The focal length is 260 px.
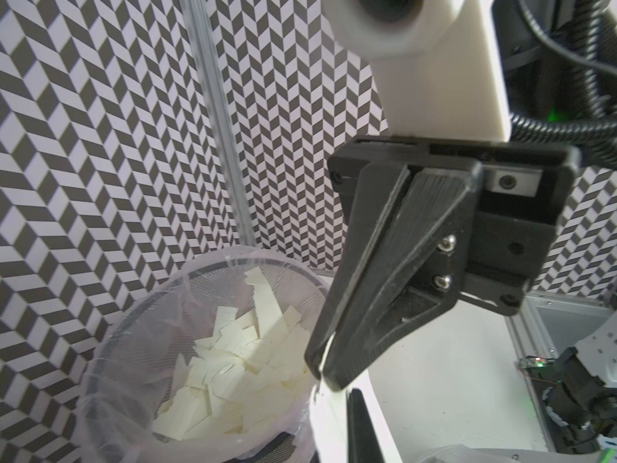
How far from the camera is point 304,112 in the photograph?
57.3 cm

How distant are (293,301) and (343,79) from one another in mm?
415

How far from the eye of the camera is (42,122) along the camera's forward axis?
0.34 m

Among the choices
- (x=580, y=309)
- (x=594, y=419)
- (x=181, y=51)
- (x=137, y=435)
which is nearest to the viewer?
(x=137, y=435)

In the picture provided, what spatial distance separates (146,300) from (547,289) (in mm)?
849

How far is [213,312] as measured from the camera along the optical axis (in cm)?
36.0

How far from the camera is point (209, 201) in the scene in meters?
0.63

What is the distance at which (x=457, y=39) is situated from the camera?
8.1cm

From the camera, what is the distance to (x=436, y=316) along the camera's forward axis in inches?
4.36

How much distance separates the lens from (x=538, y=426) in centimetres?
39.3

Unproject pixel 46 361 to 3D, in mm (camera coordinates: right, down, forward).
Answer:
(-335, 158, 363)

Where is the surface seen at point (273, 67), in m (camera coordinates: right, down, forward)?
(-0.063, -0.302, 0.544)

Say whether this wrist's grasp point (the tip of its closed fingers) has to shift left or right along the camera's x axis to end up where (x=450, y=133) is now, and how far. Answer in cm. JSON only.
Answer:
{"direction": "right", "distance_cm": 5.1}

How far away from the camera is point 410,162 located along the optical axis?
10.2cm

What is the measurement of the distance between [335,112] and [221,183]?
0.32 meters

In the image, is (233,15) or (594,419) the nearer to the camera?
(594,419)

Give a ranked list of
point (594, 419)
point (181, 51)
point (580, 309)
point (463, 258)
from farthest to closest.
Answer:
1. point (580, 309)
2. point (181, 51)
3. point (594, 419)
4. point (463, 258)

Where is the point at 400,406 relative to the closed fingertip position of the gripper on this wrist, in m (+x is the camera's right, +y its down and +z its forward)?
(0.159, 0.246, 0.352)

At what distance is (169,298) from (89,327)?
0.18 metres

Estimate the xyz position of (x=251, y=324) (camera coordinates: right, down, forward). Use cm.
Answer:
(-7.8, 12.6, 37.0)

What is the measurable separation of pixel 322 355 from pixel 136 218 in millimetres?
473

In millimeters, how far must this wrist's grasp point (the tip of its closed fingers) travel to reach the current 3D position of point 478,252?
86

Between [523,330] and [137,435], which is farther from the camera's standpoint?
[523,330]

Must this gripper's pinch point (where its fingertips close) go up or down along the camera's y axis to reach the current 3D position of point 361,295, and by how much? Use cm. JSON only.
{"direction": "up", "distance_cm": 3.6}

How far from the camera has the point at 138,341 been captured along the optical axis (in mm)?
289

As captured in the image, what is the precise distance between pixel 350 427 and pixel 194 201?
580mm
